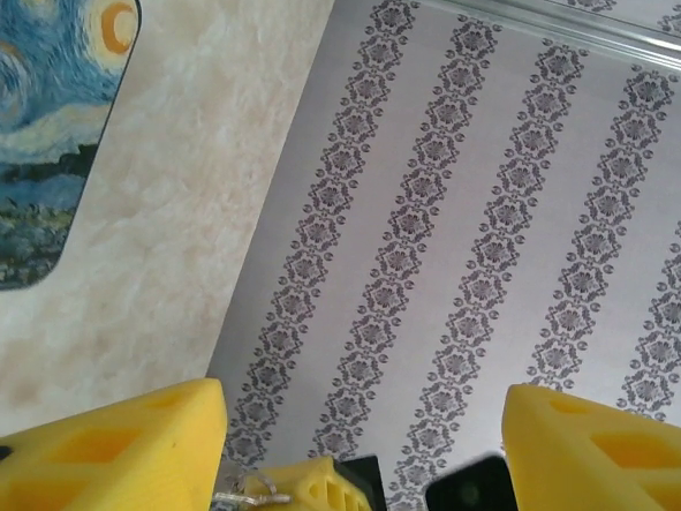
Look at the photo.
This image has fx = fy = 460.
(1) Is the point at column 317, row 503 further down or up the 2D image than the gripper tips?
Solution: In the 2D image, the point at column 317, row 503 appears further down.
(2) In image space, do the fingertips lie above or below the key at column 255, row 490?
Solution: In the picture, the fingertips are above the key at column 255, row 490.
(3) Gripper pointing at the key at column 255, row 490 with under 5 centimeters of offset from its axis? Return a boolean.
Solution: False
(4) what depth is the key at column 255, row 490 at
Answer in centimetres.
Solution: 14.0 centimeters from the camera.
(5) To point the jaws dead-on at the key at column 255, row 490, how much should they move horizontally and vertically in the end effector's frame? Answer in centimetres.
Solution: Go 3.4 centimeters to the left and 6.0 centimeters down.
